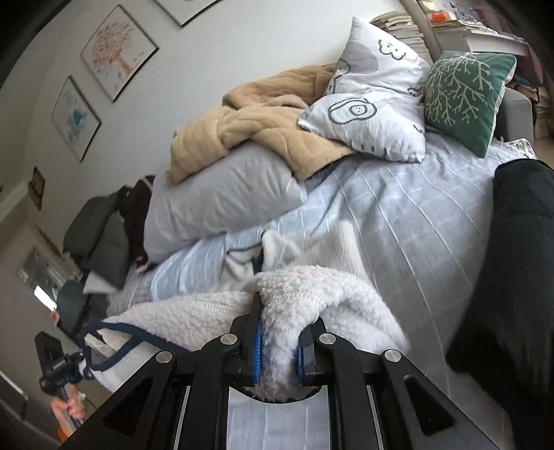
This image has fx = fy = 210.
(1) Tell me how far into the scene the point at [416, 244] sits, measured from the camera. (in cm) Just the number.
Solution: 30.1
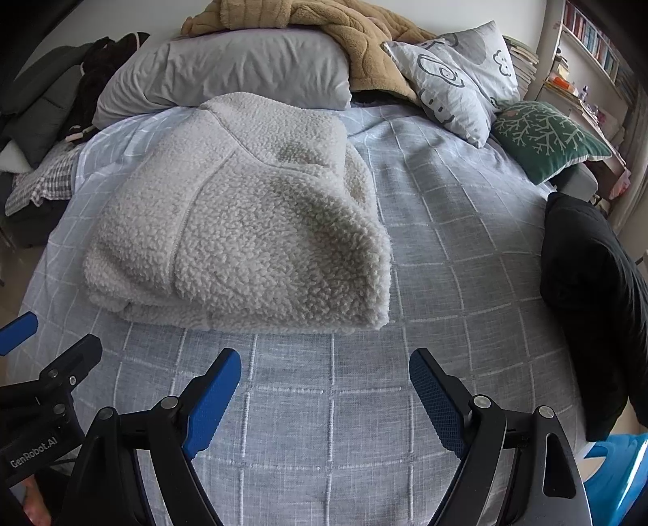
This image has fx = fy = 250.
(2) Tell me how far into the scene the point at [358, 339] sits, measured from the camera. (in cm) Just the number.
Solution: 21.5
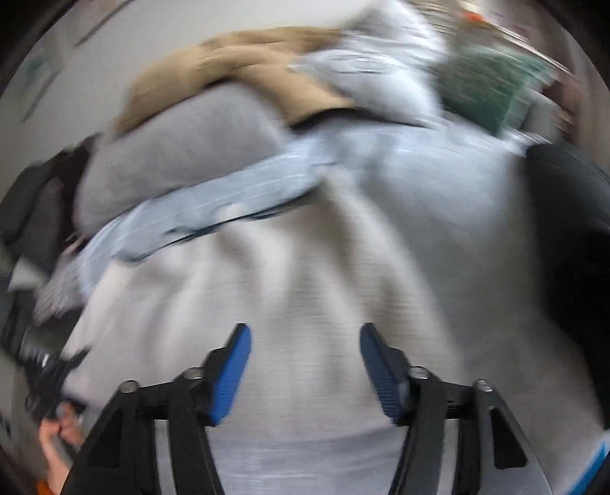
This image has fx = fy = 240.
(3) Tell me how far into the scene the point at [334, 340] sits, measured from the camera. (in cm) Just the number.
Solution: 23.6
